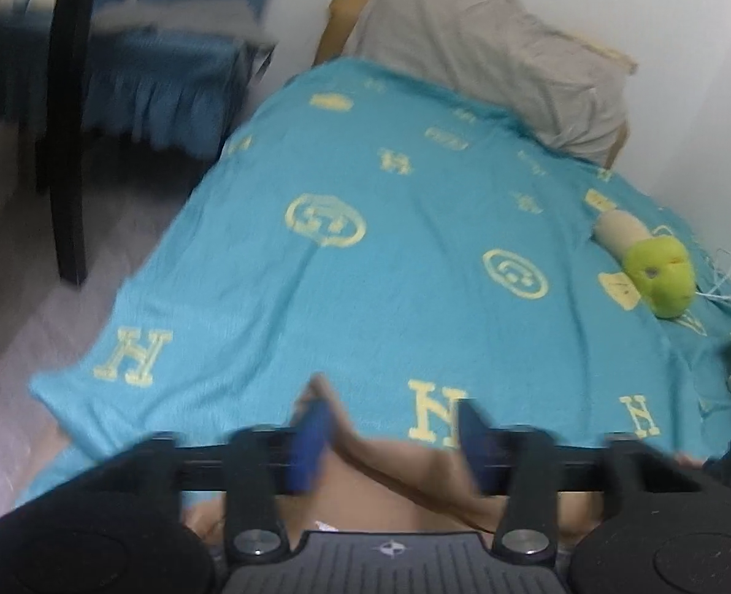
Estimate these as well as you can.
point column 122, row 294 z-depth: 288 mm
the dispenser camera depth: Not in frame
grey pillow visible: Yes
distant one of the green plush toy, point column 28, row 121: Point column 28, row 121
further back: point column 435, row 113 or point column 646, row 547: Point column 435, row 113
